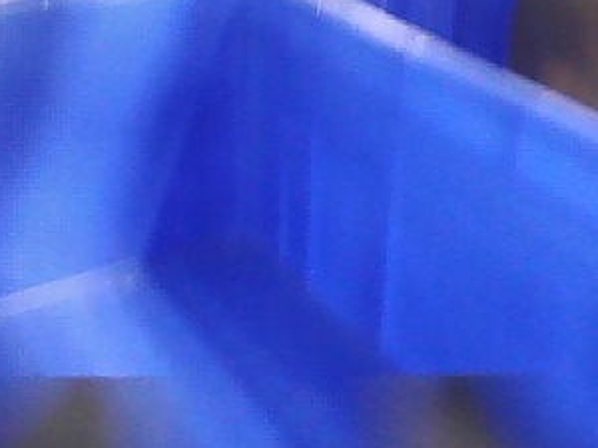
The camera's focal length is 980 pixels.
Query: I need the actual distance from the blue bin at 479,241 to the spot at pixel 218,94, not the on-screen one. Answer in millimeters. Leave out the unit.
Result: 179
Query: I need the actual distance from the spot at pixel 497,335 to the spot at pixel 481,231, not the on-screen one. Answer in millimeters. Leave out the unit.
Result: 43
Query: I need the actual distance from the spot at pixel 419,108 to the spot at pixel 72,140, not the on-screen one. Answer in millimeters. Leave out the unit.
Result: 176
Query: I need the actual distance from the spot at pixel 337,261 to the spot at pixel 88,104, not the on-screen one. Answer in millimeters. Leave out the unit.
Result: 145
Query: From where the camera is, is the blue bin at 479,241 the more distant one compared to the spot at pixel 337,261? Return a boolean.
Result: False
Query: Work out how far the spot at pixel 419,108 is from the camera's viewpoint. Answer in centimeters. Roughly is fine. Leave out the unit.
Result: 41
